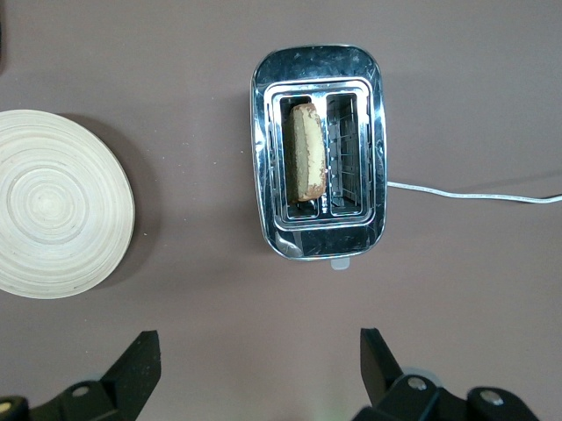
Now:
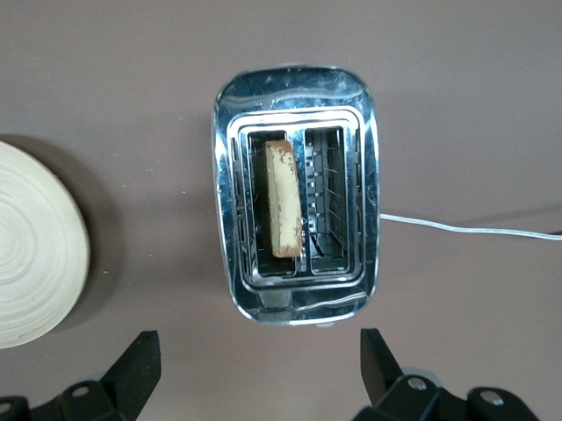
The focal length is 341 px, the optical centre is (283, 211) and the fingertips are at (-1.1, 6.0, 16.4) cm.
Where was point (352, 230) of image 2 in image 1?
[364, 179]
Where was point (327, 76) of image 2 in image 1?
[343, 52]
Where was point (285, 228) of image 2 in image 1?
[312, 168]
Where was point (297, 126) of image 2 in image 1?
[319, 93]
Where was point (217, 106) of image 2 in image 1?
[254, 78]
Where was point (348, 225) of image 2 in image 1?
[361, 175]
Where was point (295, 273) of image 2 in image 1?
[317, 215]
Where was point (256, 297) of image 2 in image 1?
[286, 235]
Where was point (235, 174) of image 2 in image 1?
[269, 132]
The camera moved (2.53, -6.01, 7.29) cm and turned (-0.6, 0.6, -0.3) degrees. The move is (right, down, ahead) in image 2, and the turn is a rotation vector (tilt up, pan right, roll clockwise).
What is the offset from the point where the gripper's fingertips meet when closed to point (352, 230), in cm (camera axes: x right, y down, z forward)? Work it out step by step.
Same point in image 1: (364, 179)
Lens distortion: small
With the camera's turn undone = (364, 179) rotated by (0.6, -0.6, 0.3) degrees = (360, 176)
Shift in y = 176 - 230 = -54 px
Pixels from centre = 176 - 211 = -35 px
Depth = (focal length × move down - pixels from centre × move ahead) / shift = (341 × (-6.01) - (-35) × 7.29) / (-54) = (-2049.41 - (-255.15)) / (-54) = -1794.26 / (-54) = 33.2 cm
Right of the camera = (x - centre x) × depth / focal length = (352 - 283) × 33.2 / 341 = 6.7 cm
Down from the camera = (y - centre y) × depth / focal length = (230 - 211) × 33.2 / 341 = 1.8 cm
Offset = (right, down, depth) - fingertips = (6.7, 1.8, 33.2) - (-1.1, 6.0, 16.4) = (7.8, -4.2, 16.8) cm
Would closing now pinch that exact spot? no
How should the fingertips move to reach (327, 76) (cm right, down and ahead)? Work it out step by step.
Same point in image 1: (343, 52)
Lens distortion: small
With the camera's turn undone = (343, 52) rotated by (0.6, -0.6, 0.3) degrees = (340, 48)
Shift in y = 48 - 76 = -28 px
Pixels from centre = 48 - 211 = -163 px
Depth = (focal length × move down - pixels from centre × move ahead) / shift = (341 × (-6.01) - (-163) × 7.29) / (-28) = (-2049.41 - (-1188.27)) / (-28) = -861.14 / (-28) = 30.8 cm
Right of the camera ≈ 4.0 cm
Down from the camera ≈ -12.3 cm
Offset = (right, down, depth) - fingertips = (4.0, -12.3, 30.8) - (-1.1, 6.0, 16.4) = (5.1, -18.3, 14.4) cm
Would closing now pinch that exact spot? no
